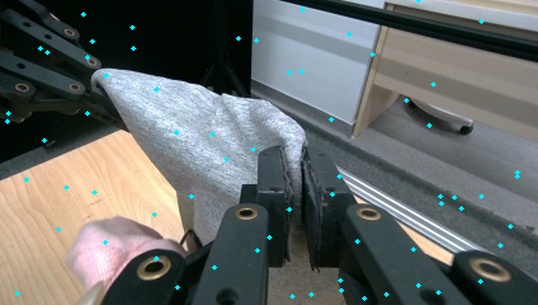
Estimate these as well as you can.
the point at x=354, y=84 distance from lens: 136.0 centimeters.
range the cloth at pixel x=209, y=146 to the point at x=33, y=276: 35.6 centimeters.
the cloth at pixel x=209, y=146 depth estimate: 12.2 centimeters.
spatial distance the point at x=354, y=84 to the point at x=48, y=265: 132.6 centimeters.
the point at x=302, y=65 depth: 151.4 centimeters.
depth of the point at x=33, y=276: 32.5 centimeters.
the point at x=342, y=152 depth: 141.9 centimeters.
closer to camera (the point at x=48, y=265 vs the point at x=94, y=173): The point at x=48, y=265.
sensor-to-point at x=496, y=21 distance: 88.9 centimeters.
